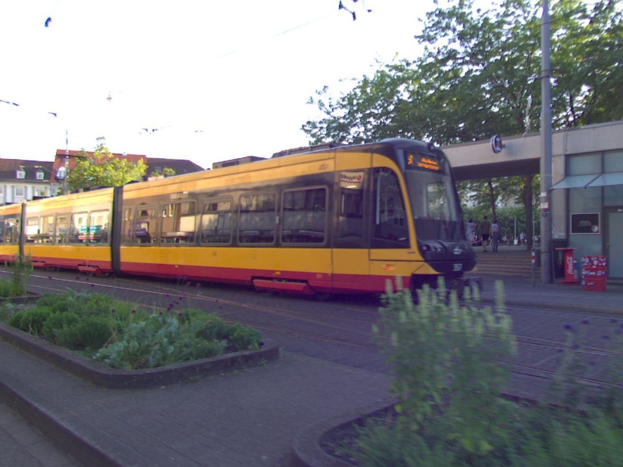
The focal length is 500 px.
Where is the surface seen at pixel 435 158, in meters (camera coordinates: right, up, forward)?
(2.47, 1.46, 9.72)

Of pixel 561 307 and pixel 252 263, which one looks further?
pixel 252 263

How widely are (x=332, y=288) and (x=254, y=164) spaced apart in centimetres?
396

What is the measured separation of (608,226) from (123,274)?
16.0 m

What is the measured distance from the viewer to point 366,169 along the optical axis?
9.89 m

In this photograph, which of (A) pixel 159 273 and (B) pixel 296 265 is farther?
(A) pixel 159 273

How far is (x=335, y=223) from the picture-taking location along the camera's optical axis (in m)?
11.1

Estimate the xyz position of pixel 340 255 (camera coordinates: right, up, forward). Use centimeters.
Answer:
(60, -43, 1016)

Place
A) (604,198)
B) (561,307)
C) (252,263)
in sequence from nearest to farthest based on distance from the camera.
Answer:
(561,307), (252,263), (604,198)

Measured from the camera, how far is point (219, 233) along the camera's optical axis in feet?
52.2

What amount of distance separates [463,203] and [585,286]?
18.4ft

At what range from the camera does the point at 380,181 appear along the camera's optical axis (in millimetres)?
11683

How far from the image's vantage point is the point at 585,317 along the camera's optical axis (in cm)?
806

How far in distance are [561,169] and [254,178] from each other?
9691mm

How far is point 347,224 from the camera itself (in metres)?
10.1

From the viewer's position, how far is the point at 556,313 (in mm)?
8568

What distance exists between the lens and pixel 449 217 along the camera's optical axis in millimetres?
9135

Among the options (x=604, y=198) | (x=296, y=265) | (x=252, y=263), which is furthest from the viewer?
(x=604, y=198)

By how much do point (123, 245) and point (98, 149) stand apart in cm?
3236

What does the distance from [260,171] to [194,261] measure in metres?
3.63

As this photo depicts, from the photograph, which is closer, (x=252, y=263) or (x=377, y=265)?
(x=377, y=265)

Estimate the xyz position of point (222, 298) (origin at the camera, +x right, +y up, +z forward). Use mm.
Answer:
(-2144, -1546, 12522)

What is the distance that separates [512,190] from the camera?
53318 mm
